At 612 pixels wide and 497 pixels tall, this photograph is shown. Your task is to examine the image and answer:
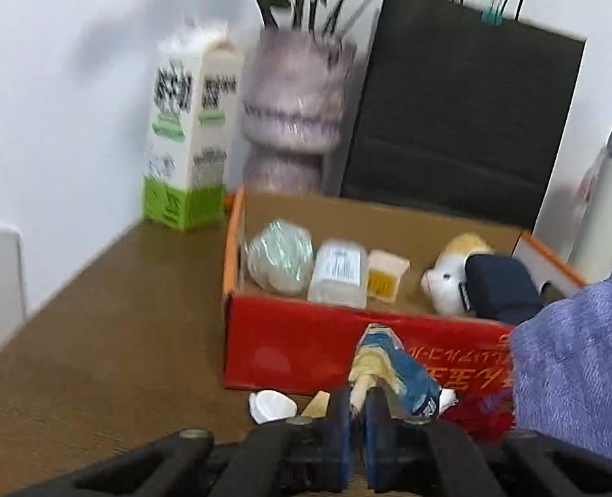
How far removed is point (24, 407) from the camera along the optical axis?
252 millimetres

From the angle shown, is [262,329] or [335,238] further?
[335,238]

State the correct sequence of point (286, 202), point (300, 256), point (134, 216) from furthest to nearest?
point (134, 216), point (286, 202), point (300, 256)

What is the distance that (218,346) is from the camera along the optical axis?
0.352 meters

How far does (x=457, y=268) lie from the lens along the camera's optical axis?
1.437 feet

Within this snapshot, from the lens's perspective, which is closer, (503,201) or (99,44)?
(503,201)

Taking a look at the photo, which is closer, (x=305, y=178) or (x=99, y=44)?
(x=305, y=178)

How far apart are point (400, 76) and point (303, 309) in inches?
14.80

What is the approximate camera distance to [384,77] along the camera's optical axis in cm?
55.2

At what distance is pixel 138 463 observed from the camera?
82 mm

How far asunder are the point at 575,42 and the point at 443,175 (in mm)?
244

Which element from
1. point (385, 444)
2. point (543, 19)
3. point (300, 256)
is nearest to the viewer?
point (385, 444)

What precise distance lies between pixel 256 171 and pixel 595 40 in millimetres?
532

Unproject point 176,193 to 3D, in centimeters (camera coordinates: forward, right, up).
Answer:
(52.3, -14.3, 6.1)

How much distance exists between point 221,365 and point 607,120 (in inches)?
25.82

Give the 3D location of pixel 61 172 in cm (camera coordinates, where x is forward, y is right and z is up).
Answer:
(75.7, -42.1, 13.4)

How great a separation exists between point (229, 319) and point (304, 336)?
0.150ft

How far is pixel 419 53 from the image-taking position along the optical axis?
0.540m

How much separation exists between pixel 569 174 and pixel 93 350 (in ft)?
2.222

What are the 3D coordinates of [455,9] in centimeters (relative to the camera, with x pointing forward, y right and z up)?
(52.1, 17.3, 29.3)

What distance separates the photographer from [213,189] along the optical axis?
55.7cm

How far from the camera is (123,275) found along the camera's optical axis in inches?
16.74

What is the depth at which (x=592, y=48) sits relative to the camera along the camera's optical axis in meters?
0.591
